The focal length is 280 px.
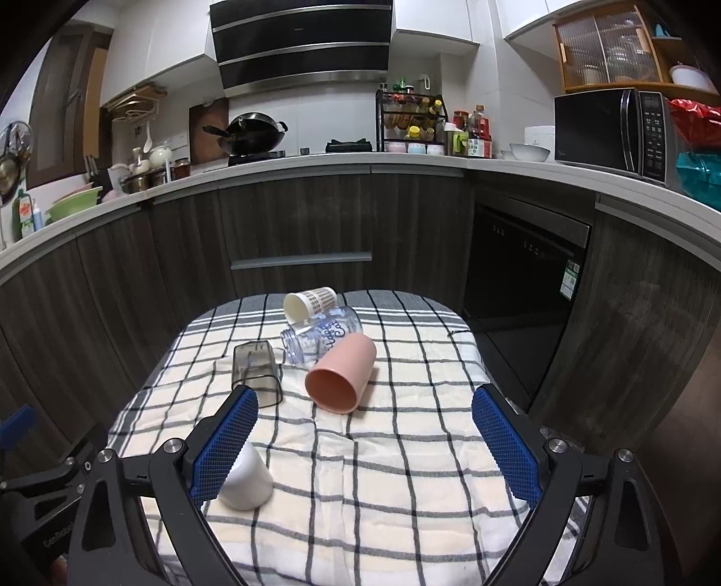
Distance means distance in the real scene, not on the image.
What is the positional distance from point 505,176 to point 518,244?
0.753ft

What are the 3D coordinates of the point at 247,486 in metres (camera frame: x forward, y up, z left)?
(0.205, -0.166, 0.110)

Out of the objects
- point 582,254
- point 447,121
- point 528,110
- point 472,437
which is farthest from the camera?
point 447,121

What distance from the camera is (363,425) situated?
1.090ft

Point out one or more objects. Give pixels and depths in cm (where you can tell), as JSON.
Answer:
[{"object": "pink cup", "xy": [342, 378]}, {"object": "smoky square glass", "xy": [256, 372]}, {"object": "microwave", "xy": [613, 131]}, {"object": "clear printed bottle", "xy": [321, 337]}, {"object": "cream patterned cup", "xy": [311, 304], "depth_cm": 50.2}, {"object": "small table", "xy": [360, 496], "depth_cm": 24.2}]

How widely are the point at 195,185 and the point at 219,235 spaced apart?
239mm

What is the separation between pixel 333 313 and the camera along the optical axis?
0.44 meters

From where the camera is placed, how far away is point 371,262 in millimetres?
1111

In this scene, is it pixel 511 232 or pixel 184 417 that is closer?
pixel 184 417

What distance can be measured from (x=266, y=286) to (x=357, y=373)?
908 millimetres

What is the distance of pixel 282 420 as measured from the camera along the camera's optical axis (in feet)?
1.10

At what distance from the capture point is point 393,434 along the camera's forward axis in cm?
31.1

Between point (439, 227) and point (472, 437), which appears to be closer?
point (472, 437)

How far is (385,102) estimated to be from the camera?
3.601 ft

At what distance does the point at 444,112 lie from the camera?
44.00 inches

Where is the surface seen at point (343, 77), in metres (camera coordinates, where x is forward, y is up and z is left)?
(1.104, 1.246, 0.115)

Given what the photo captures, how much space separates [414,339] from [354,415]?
0.658 ft

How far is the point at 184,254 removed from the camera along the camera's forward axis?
1.03 metres
